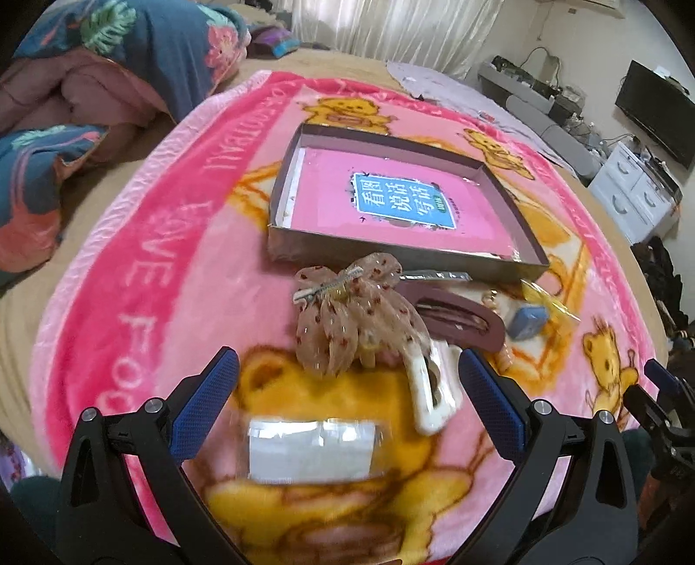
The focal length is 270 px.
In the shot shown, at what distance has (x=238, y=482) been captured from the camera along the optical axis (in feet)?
0.381

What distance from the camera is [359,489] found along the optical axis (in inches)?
5.01

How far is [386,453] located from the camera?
0.143 metres

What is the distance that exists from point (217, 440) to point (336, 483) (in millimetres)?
78

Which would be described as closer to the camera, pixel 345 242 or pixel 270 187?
pixel 345 242

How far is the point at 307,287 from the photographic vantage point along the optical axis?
18.1cm

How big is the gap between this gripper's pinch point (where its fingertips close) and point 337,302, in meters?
0.034

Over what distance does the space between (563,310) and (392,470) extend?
230 mm

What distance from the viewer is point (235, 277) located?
0.680 feet

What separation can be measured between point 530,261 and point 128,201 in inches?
19.67

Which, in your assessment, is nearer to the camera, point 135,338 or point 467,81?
point 135,338

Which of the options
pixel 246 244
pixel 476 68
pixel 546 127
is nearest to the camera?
pixel 246 244

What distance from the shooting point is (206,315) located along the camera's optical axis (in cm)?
18.1

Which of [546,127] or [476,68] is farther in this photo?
[476,68]

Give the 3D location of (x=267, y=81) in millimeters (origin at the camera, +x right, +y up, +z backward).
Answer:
(-188, 467, -494)

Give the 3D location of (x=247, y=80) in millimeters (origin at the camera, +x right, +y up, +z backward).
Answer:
(-232, 460, -472)

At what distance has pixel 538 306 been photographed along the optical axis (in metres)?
0.211

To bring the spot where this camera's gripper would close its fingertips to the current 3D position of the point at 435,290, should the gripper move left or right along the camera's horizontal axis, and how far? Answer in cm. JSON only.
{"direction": "right", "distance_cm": 6.5}

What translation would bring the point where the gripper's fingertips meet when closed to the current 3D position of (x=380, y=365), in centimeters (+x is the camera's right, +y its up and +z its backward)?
(2.4, -2.8, -5.2)

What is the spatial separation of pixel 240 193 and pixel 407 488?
31.5cm

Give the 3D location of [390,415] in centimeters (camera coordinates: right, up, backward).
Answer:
(2.9, -9.3, -16.1)

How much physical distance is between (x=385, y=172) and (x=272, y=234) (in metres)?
0.215

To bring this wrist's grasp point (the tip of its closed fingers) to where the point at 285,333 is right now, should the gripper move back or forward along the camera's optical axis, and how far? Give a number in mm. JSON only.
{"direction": "forward", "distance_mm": 55}

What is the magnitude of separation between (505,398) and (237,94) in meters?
0.619

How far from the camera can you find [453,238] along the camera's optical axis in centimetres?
28.8

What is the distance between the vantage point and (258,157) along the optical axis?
325mm

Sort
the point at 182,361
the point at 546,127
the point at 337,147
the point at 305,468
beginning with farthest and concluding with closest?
the point at 546,127 → the point at 337,147 → the point at 182,361 → the point at 305,468
